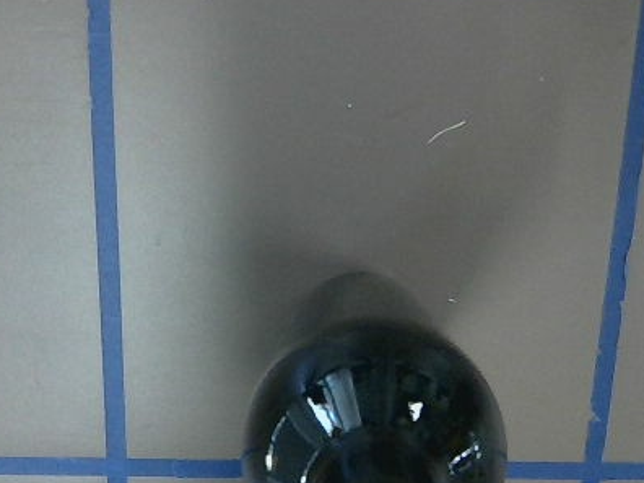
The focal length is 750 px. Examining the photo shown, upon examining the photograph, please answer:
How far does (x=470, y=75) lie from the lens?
337mm

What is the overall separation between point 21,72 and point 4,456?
188mm

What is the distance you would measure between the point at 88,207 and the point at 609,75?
24.3 cm

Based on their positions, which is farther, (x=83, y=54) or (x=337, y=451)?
(x=83, y=54)

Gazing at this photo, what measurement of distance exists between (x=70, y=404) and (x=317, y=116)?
0.18m

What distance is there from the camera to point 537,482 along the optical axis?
1.251 ft

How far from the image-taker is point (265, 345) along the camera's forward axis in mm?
363

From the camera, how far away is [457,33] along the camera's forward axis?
0.33 metres

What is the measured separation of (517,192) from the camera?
349 mm

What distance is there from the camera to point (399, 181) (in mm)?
347

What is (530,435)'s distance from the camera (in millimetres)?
376

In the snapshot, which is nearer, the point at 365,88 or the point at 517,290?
the point at 365,88

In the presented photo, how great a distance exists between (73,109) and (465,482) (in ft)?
0.78

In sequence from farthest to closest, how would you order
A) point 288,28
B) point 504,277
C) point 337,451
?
point 504,277
point 288,28
point 337,451

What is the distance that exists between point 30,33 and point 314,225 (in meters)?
0.15

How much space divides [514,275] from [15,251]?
235 millimetres

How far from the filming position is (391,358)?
201 mm

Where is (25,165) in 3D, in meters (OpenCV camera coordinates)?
(-0.134, -0.035, 0.342)

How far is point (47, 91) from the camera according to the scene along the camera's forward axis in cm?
33.5

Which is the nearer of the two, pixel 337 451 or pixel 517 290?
pixel 337 451

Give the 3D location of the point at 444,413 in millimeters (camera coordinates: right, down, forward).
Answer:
(32, 45, 196)

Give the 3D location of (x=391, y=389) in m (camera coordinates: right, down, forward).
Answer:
(0.018, 0.039, 0.195)

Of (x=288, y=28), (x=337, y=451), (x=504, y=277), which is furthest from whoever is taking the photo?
(x=504, y=277)
